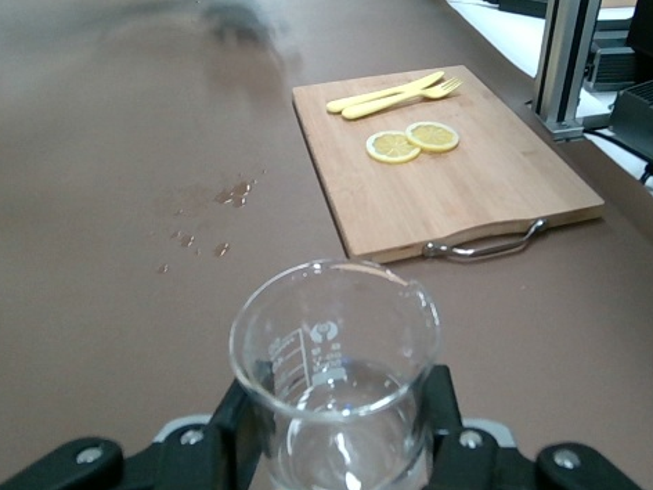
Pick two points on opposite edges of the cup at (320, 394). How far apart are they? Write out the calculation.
Physical size: about 4.2 cm
Edge pixels: (249, 394), (421, 394)
Size in pixels = 421 - 249 = 172 px
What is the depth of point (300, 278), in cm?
16.0
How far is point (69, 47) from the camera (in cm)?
85.1
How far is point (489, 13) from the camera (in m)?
0.96
